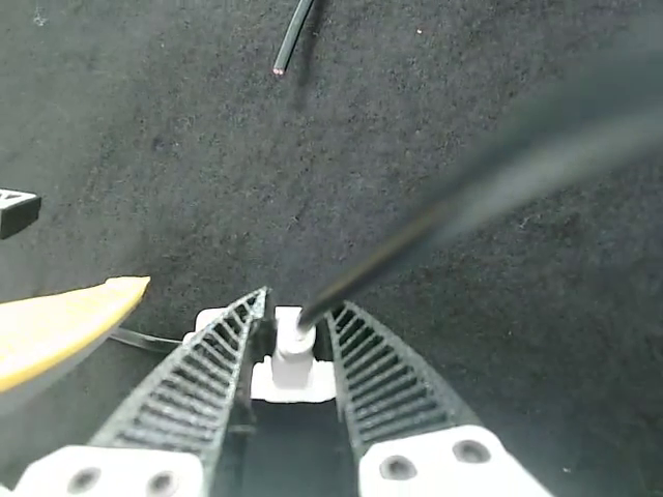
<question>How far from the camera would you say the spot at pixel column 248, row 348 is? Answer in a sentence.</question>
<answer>The spot at pixel column 248, row 348 sits about 10.7 centimeters away.</answer>
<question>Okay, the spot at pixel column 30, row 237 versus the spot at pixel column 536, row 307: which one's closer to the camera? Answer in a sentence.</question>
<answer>That would be the spot at pixel column 536, row 307.</answer>
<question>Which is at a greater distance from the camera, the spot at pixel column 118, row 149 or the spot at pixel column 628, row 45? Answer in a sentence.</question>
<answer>It's the spot at pixel column 118, row 149.</answer>
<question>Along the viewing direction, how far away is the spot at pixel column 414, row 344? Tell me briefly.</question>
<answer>15.2 centimeters or so.</answer>
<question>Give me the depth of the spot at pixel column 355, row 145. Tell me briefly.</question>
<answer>17.3 centimeters or so.</answer>
